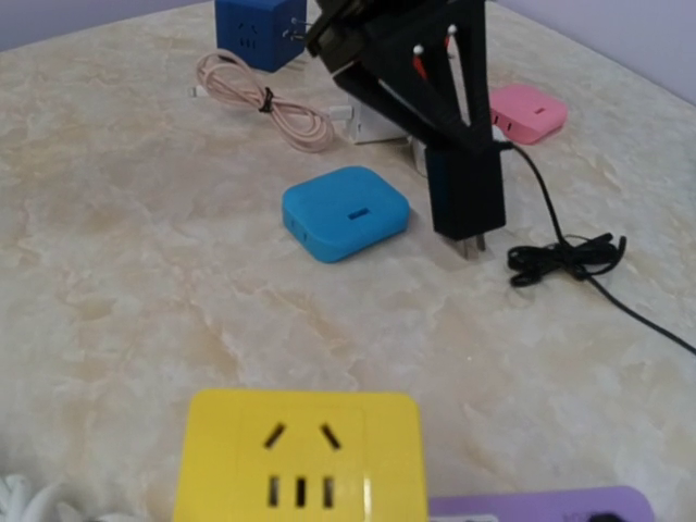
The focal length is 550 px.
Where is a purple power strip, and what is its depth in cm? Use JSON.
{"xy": [563, 506], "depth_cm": 18.1}
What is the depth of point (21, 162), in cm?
35.5
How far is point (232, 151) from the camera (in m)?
0.37
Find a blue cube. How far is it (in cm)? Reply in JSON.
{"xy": [255, 27], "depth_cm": 43.8}
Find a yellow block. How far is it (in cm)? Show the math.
Location: (272, 456)
Edge pixels: (184, 456), (422, 456)
Size in the image = 422 − 184 = 238 px
Real size ≈ 5.7 cm
Distance = focal length × real size / size in the image = 550 × 5.7 / 238 = 13.2 cm
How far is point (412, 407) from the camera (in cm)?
13.8
